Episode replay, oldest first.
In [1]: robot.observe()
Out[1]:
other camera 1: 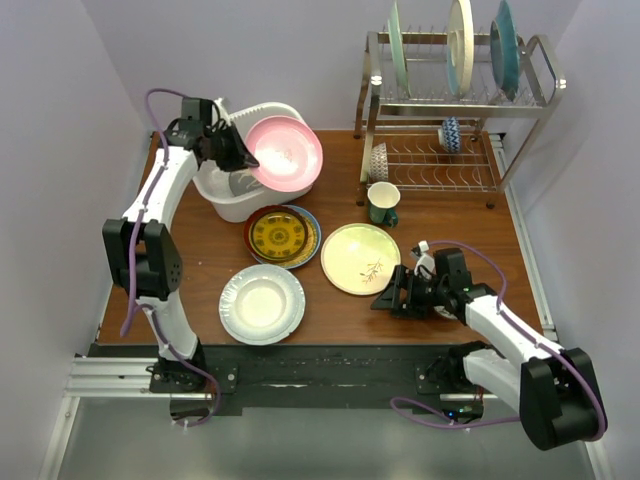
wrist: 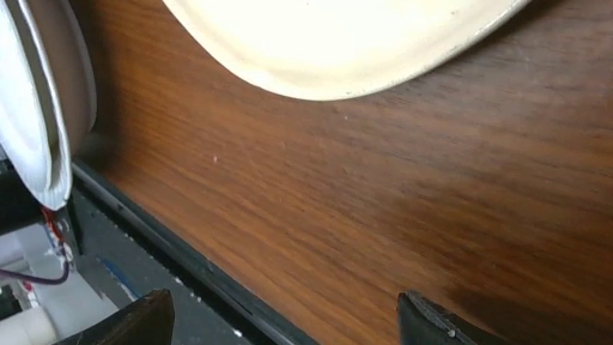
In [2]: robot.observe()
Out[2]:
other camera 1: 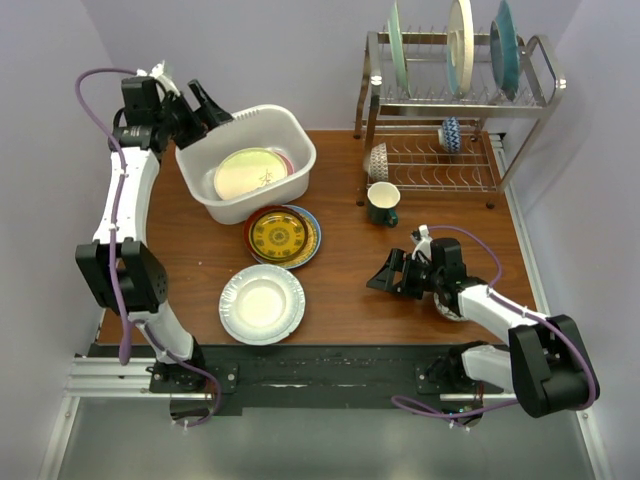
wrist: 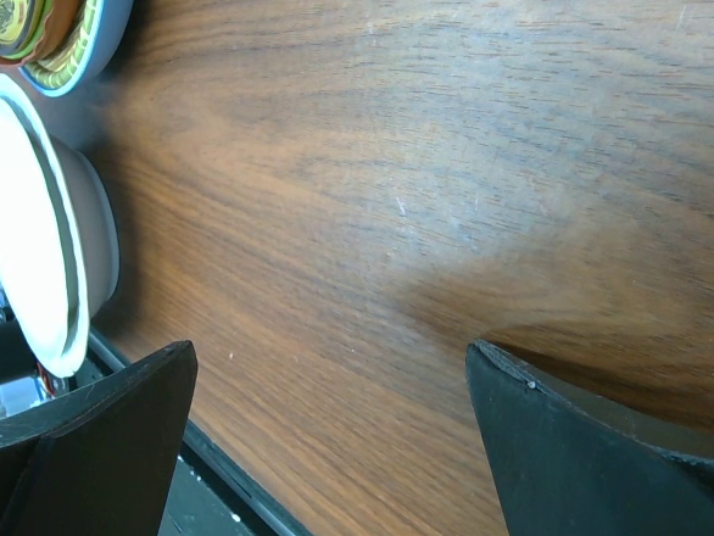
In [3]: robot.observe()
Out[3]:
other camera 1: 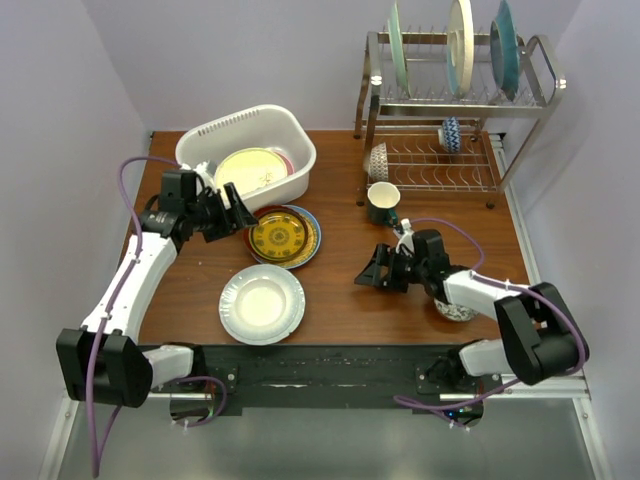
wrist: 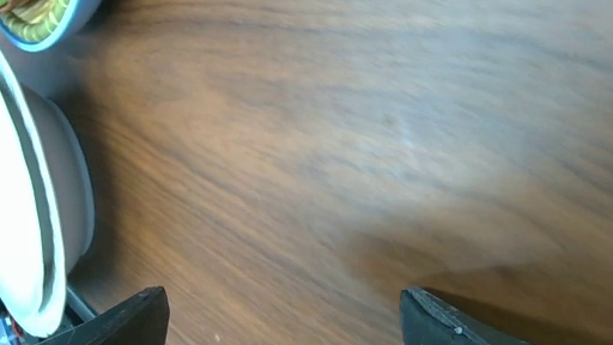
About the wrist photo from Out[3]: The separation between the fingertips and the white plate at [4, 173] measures 23.8 centimetres.
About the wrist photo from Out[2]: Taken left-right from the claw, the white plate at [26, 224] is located 21.2 centimetres to the left.
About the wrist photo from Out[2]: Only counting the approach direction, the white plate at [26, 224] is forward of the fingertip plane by 16.5 centimetres.
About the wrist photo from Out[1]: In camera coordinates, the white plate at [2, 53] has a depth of 33.0 centimetres.
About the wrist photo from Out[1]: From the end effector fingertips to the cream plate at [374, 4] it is 8.7 centimetres.
